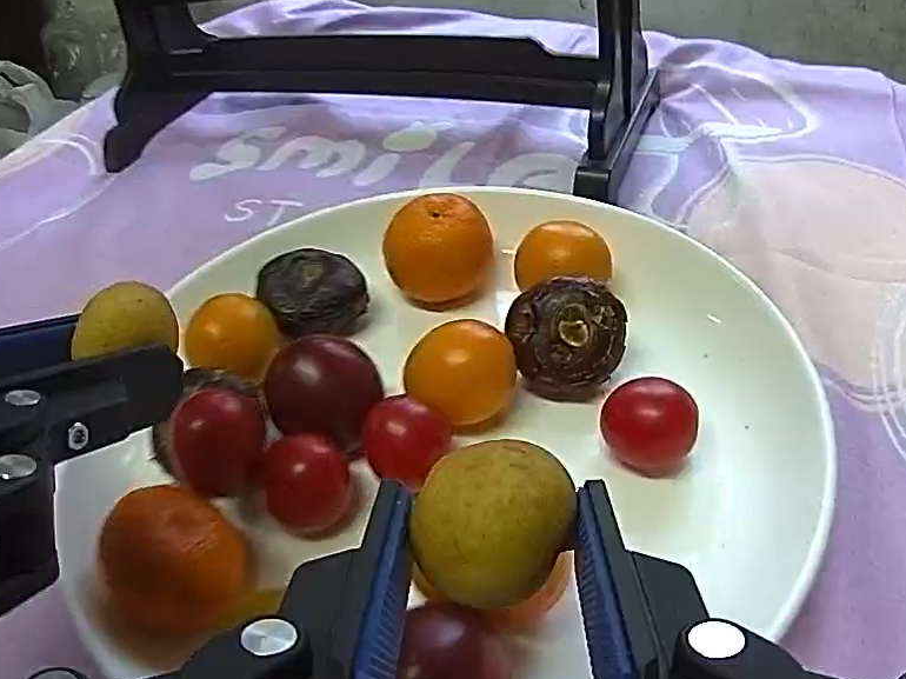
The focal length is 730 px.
- where is the oval white plate at column 748, row 507 relative to the small red tomato at column 651, row 418 in camera left/right, up/down, forward/back terms?
- Right: 3.0cm, down: 2.7cm, back: 1.0cm.
- width of the small red tomato at column 651, row 418 less than 6cm?
- Yes.
